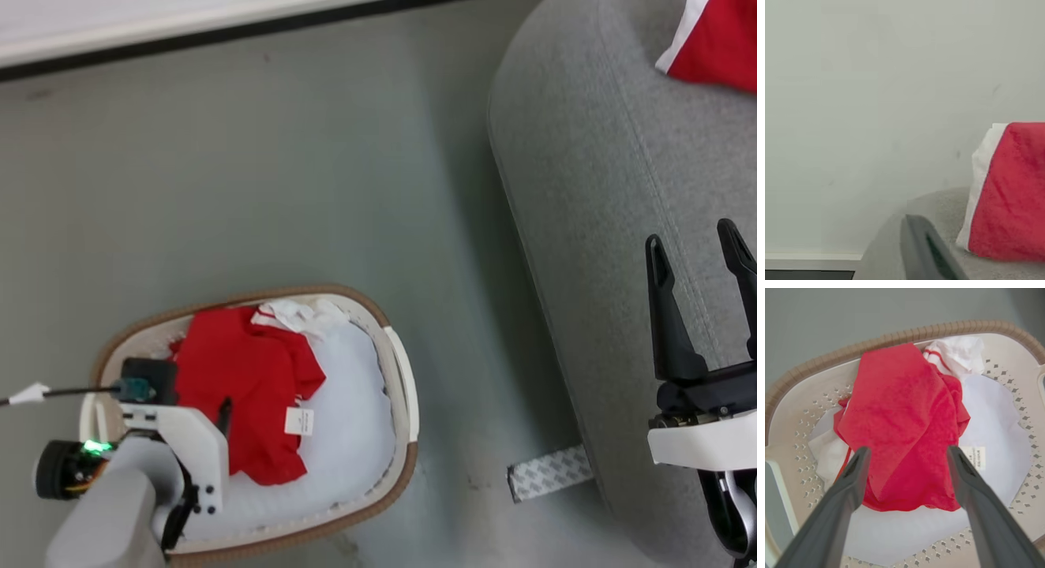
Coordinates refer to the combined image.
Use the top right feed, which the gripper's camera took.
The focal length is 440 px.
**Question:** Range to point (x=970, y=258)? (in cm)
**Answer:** 30.6

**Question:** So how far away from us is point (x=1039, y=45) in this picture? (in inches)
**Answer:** 23.9

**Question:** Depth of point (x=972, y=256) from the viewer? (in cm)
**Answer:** 30.7

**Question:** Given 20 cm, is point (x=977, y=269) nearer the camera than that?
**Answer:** no

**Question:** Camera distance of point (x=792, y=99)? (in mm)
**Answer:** 570

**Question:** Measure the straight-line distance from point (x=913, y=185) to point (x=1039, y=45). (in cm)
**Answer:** 24.6

